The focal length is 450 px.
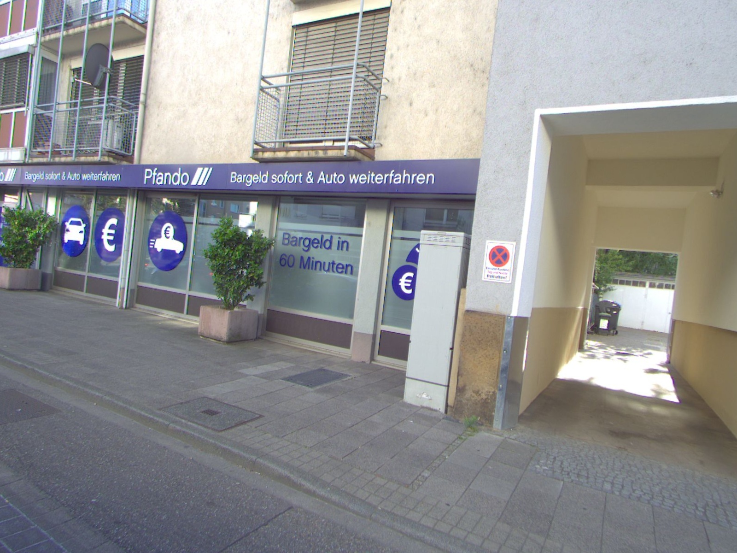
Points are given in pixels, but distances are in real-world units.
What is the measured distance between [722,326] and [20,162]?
47.8 ft

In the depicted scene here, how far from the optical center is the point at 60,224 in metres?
11.4

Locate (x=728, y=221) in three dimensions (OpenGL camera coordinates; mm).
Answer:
(5596, 824, -6957)

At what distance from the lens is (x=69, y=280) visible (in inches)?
439

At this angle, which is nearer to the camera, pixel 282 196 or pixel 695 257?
pixel 282 196

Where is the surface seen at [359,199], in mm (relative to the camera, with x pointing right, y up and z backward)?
(-127, 1144, -7063)

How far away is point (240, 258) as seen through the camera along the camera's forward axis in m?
7.16

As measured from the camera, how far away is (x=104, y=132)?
966 cm

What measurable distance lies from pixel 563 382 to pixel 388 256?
3653mm

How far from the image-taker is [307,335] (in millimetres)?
7537

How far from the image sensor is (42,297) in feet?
34.3

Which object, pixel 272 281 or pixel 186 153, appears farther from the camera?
pixel 186 153

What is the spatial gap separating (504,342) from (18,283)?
11379 mm

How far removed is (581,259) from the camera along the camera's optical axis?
10089 mm

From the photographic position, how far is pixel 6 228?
1074 centimetres

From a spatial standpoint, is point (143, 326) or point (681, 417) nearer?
point (681, 417)

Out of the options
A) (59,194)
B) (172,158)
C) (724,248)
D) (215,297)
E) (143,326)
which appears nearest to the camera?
(724,248)

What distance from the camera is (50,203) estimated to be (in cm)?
1150

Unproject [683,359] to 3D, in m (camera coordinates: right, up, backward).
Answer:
(7.36, -1.87, -10.39)

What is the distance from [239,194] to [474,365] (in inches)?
215

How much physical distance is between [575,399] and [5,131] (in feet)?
46.1

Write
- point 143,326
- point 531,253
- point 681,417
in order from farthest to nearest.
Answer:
point 143,326 > point 681,417 > point 531,253

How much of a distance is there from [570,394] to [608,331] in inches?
566
